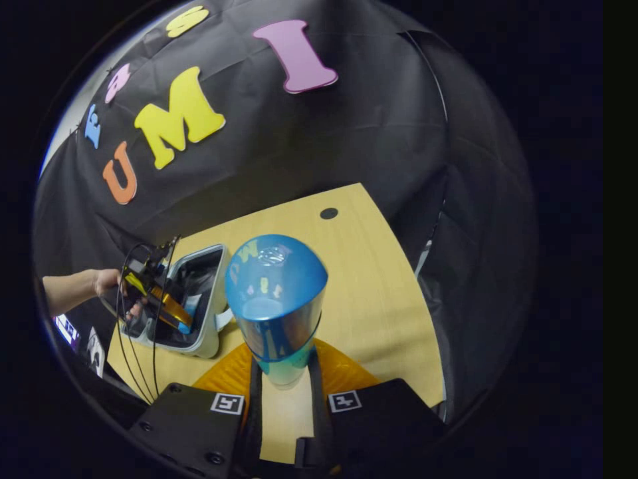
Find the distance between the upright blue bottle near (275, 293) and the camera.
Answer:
The z-distance from the camera to the upright blue bottle near (275, 293) is 6.4cm.
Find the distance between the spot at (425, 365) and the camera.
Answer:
The z-distance from the camera to the spot at (425, 365) is 28.1cm.
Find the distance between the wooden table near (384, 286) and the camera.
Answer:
The z-distance from the camera to the wooden table near (384, 286) is 43.8cm.
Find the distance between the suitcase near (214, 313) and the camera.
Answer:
The z-distance from the camera to the suitcase near (214, 313) is 40.5cm.
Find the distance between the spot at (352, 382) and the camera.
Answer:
The z-distance from the camera to the spot at (352, 382) is 8.2cm.
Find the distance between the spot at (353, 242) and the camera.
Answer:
The z-distance from the camera to the spot at (353, 242) is 56.9cm.
